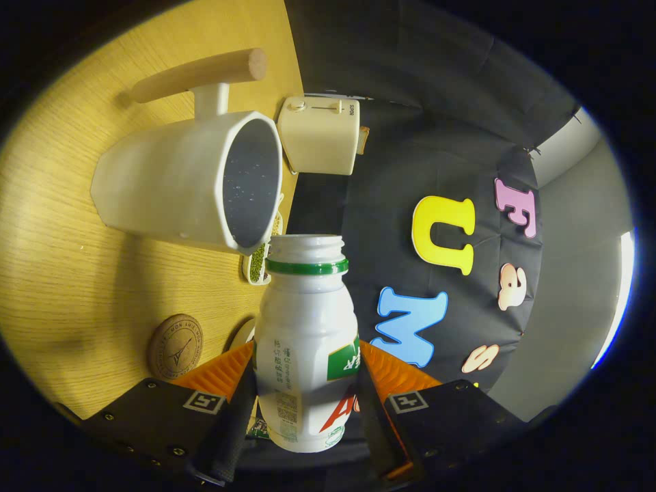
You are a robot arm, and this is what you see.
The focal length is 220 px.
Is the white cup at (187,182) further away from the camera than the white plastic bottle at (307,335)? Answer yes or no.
No
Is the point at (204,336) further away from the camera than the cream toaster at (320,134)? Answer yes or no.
No
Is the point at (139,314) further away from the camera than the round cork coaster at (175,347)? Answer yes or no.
No
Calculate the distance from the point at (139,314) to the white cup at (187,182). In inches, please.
I get 6 inches.
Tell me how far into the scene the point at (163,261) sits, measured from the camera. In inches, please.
I'd estimate 6 inches.
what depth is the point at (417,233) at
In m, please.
Depth: 0.68 metres.
